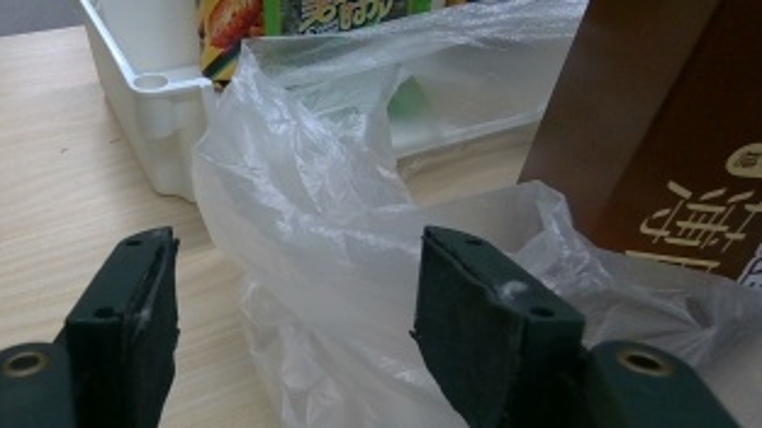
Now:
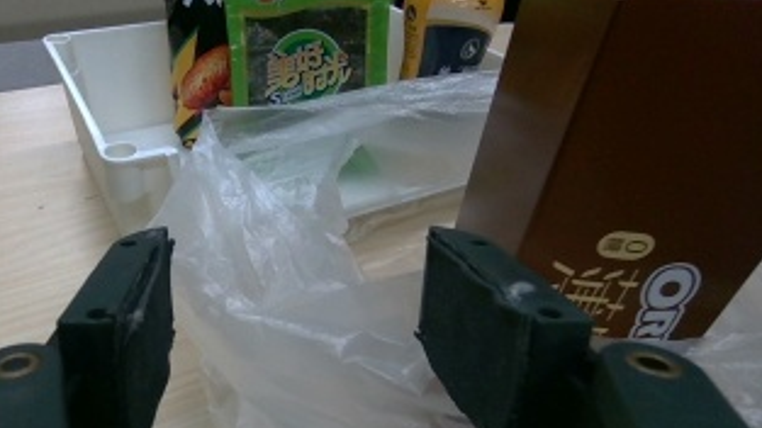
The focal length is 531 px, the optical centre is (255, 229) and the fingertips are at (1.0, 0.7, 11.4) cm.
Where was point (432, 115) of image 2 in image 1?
[493, 43]
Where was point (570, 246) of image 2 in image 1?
[693, 163]
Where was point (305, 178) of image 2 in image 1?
[354, 108]
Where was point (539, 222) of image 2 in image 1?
[658, 134]
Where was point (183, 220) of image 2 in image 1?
[227, 148]
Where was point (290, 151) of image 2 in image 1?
[335, 84]
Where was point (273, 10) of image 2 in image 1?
out of view
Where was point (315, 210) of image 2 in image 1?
[365, 141]
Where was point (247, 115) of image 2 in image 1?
[288, 46]
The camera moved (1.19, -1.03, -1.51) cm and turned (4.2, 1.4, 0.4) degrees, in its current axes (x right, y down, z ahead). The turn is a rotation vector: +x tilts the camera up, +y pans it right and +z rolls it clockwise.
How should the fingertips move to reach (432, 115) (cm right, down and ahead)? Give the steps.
Match in image 1: (493, 43)
Lens distortion: small
Without the rotation = (493, 43) rotated by (-4.2, -1.4, -0.4) degrees = (471, 86)
Parallax in x = 471 − 432 = 39 px
Pixels from centre = 471 − 255 = 216 px
Depth = (focal length × move right − pixels from centre × move ahead) ÷ parallax = (531 × 1.19 − 216 × (-1.51)) ÷ 39 = (631.89 − (-326.16)) ÷ 39 = 958.05 ÷ 39 = 24.6 cm
Right of the camera = (x − centre x) × depth ÷ focal length = (432 − 255) × 24.6 ÷ 531 = 8.2 cm
Down from the camera = (y − centre y) × depth ÷ focal length = (115 − 229) × 24.6 ÷ 531 = -5.3 cm
From the fingertips = (right, down, depth) − fingertips = (8.2, -5.3, 24.6) − (1.0, 0.7, 11.4) = (7.2, -6.0, 13.2) cm
Is that point where the fingertips would close? no
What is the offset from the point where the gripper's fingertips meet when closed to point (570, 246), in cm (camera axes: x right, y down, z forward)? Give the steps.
Match in image 1: (693, 163)
Lens distortion: small
Without the rotation = (693, 163) rotated by (-4.2, -1.4, -0.4) degrees = (669, 200)
Parallax in x = 669 − 570 = 99 px
Pixels from centre = 669 − 255 = 414 px
Depth = (focal length × move right − pixels from centre × move ahead) ÷ parallax = (531 × 1.19 − 414 × (-1.51)) ÷ 99 = (631.89 − (-625.14)) ÷ 99 = 1257.03 ÷ 99 = 12.7 cm
Right of the camera = (x − centre x) × depth ÷ focal length = (570 − 255) × 12.7 ÷ 531 = 7.5 cm
Down from the camera = (y − centre y) × depth ÷ focal length = (246 − 229) × 12.7 ÷ 531 = 0.4 cm
From the fingertips = (right, down, depth) − fingertips = (7.5, 0.4, 12.7) − (1.0, 0.7, 11.4) = (6.5, -0.3, 1.3) cm
Is that point where the fingertips would close? no
